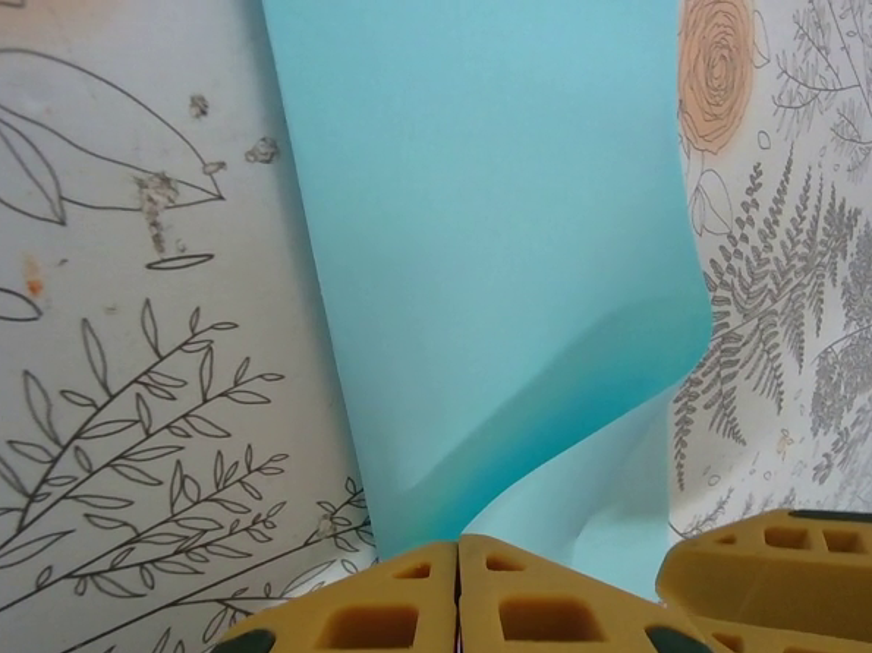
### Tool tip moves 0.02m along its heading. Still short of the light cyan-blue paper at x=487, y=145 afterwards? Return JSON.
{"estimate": true}

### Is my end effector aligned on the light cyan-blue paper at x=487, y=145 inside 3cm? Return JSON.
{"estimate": false}

